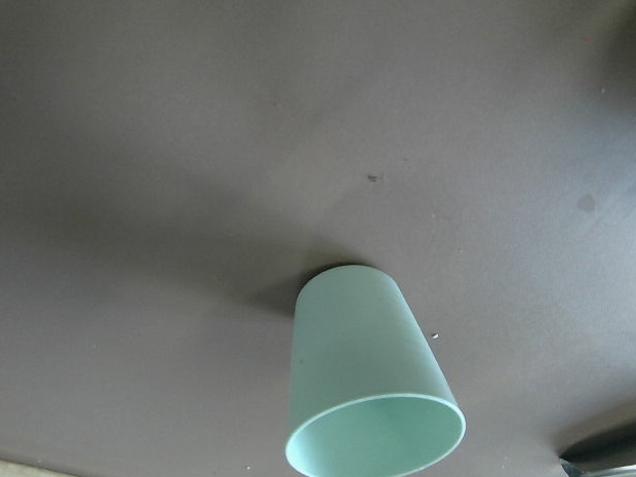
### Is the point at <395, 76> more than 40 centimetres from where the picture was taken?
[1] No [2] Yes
[1]

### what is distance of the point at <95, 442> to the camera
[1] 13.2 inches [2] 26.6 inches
[1]

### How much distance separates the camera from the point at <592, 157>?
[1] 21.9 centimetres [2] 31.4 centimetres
[1]

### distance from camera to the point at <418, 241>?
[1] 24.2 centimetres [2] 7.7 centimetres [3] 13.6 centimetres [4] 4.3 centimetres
[1]

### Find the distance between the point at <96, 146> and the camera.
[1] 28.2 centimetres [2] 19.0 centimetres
[2]

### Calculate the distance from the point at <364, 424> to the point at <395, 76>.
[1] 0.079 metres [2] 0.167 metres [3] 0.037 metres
[2]

